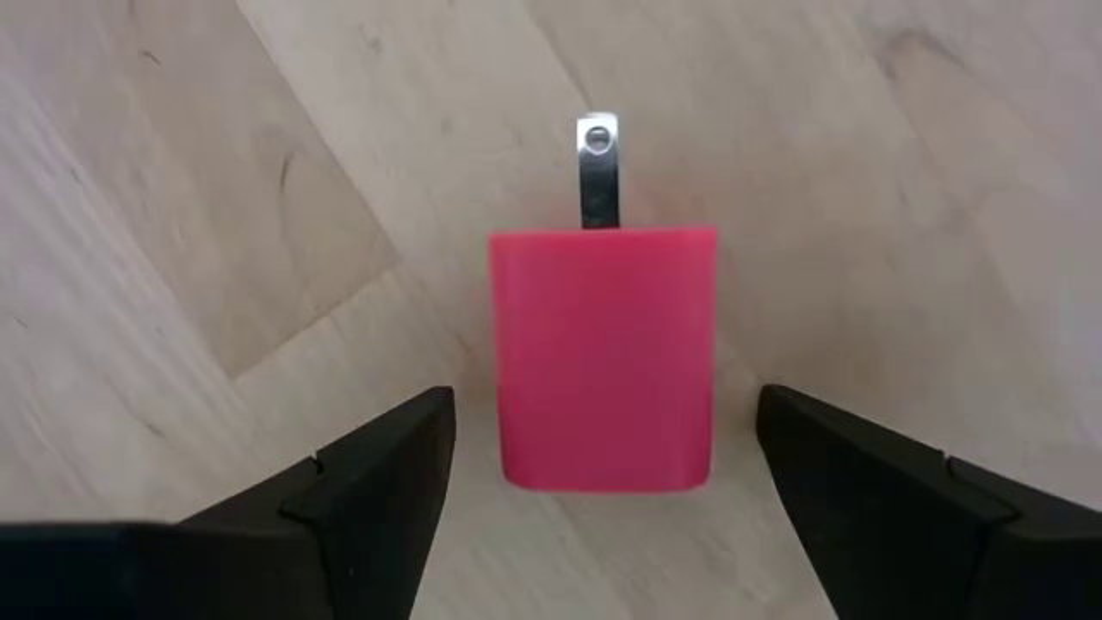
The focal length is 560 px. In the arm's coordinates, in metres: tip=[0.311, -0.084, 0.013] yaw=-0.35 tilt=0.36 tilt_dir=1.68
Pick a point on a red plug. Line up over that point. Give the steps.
Red plug: pixel (601, 359)
Where the gripper would land: (607, 406)
Gap right in the picture ≈ 0.002 m
Gap up in the picture ≈ 0.013 m
Picture right, in the arm's axes = (cos(yaw), sin(yaw)) = (cos(-0.35), sin(-0.35)) = (0.939, -0.343)
Picture up, in the arm's axes = (-sin(yaw), cos(yaw)) = (0.343, 0.939)
Move = gap right × picture right + gap up × picture up = 0.002 × (0.939, -0.343) + 0.013 × (0.343, 0.939) = (0.006, 0.012) m
Target = tip + move = (0.311, -0.084) + (0.006, 0.012) = (0.317, -0.072) m
Distance to move = √(0.006² + 0.012²) = 0.013 m
Lined up before the move (within 0.02 m)? 0.013 < 0.02, so yes
